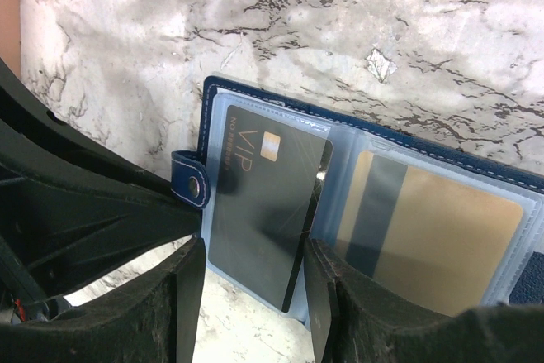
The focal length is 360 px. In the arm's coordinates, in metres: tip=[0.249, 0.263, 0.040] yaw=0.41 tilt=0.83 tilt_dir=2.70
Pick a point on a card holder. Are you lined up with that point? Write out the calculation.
Card holder: at (469, 231)
Where the gripper would land if it went straight down: (276, 233)
Gap right in the picture ~ 0.075 m
Gap up in the picture ~ 0.015 m
Picture right, in the arm's axes = (cos(yaw), sin(yaw)) = (cos(0.41), sin(0.41)) = (0.917, 0.399)
Picture up, in the arm's axes = (-sin(yaw), cos(yaw)) = (-0.399, 0.917)
Move = gap right * picture right + gap up * picture up = 0.075 * (0.917, 0.399) + 0.015 * (-0.399, 0.917) = (0.063, 0.044) m
New position = tip + move = (0.249, 0.263) + (0.063, 0.044) = (0.312, 0.307) m
Distance to move = sqrt(0.063**2 + 0.044**2) = 0.077 m
Lined up (within 0.02 m)? 0.077 >= 0.02, so no
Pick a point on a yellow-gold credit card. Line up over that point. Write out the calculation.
Yellow-gold credit card: at (425, 233)
Where the gripper would land if it went straight down: (276, 233)
Gap right in the picture ~ 0.062 m
Gap up in the picture ~ 0.012 m
Picture right, in the arm's axes = (cos(yaw), sin(yaw)) = (cos(0.41), sin(0.41)) = (0.917, 0.399)
Picture up, in the arm's axes = (-sin(yaw), cos(yaw)) = (-0.399, 0.917)
Move = gap right * picture right + gap up * picture up = 0.062 * (0.917, 0.399) + 0.012 * (-0.399, 0.917) = (0.052, 0.036) m
New position = tip + move = (0.249, 0.263) + (0.052, 0.036) = (0.301, 0.299) m
Distance to move = sqrt(0.052**2 + 0.036**2) = 0.063 m
Lined up before moving (within 0.02 m)? 0.063 >= 0.02, so no
